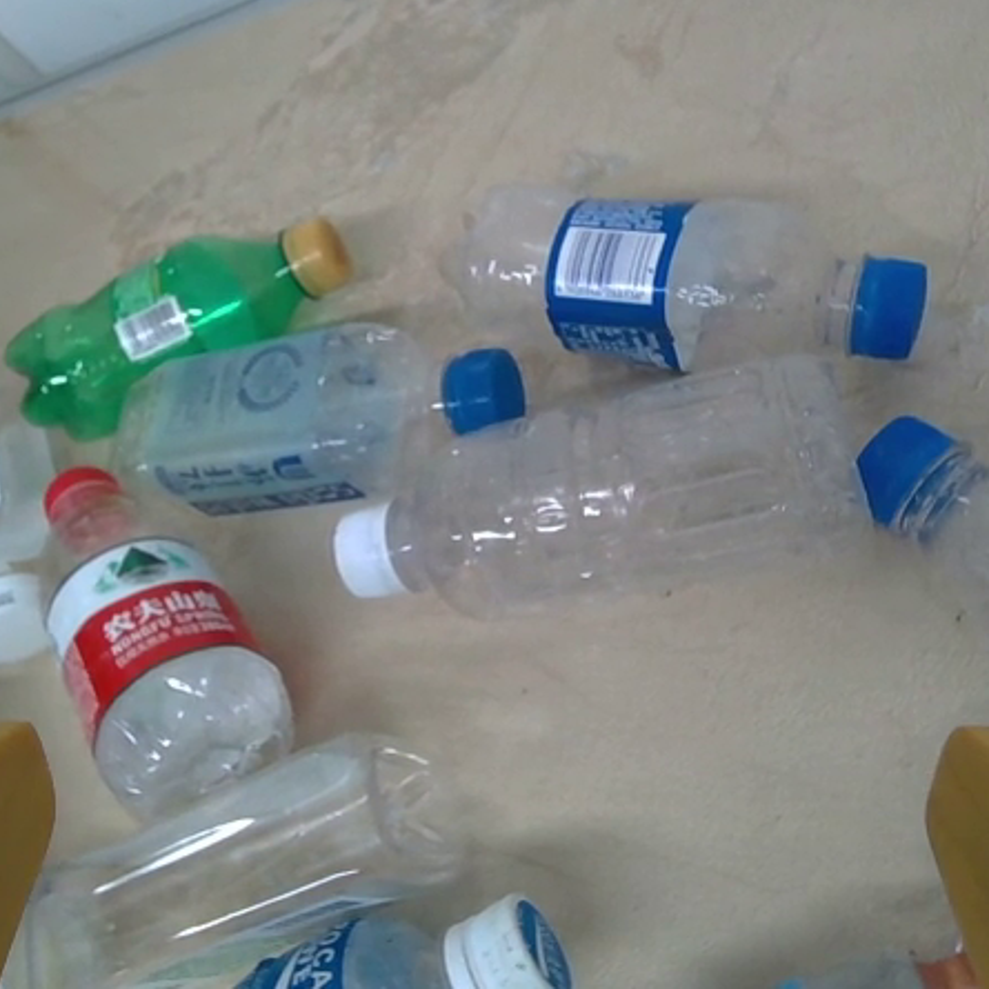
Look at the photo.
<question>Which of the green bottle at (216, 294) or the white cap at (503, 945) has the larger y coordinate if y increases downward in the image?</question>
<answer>the white cap</answer>
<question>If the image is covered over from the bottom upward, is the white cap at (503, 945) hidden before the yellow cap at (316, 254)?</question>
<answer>yes</answer>
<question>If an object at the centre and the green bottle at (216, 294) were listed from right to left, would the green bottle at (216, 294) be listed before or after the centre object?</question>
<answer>after</answer>
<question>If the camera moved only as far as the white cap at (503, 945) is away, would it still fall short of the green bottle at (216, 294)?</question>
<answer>yes</answer>
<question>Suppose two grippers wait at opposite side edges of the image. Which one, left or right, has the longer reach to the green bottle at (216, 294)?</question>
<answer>right</answer>
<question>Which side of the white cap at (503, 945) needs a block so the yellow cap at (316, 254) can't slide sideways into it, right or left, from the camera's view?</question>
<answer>left</answer>
